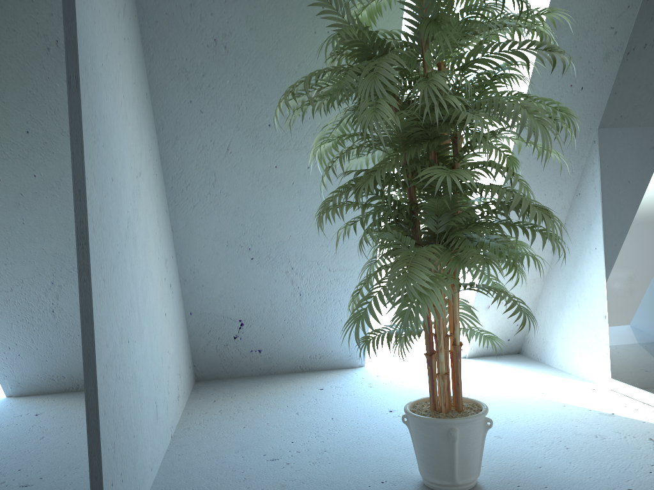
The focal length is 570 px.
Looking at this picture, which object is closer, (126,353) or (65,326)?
(65,326)

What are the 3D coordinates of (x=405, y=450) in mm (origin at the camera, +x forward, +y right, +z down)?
(2271, 316, 823)

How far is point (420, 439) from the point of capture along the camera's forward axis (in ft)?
6.21

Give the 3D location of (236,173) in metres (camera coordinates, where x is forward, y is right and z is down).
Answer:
(2.81, -0.45, -0.35)

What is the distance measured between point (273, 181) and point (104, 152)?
50.2 inches

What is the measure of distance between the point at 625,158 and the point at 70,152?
2.48 metres

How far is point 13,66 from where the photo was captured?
3.50 ft

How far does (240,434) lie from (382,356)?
1.61m

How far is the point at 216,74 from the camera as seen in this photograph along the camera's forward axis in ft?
8.22

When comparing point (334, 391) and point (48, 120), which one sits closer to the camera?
point (48, 120)

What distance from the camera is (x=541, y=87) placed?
276cm

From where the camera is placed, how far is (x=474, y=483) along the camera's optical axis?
1892 mm

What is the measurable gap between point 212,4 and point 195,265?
4.50 ft

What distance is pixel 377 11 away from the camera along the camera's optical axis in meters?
2.21

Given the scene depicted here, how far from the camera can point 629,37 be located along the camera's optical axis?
2662 mm

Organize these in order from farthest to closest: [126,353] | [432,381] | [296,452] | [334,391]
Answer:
[334,391]
[296,452]
[432,381]
[126,353]

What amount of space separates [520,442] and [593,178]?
4.91 ft

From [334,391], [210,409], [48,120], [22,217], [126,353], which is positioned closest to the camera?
[22,217]

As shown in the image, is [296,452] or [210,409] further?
[210,409]

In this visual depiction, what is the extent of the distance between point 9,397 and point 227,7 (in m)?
1.86

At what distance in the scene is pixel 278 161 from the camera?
2.80m

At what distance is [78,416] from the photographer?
134 centimetres

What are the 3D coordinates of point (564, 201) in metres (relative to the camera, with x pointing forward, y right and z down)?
(3.21, 1.34, -0.25)
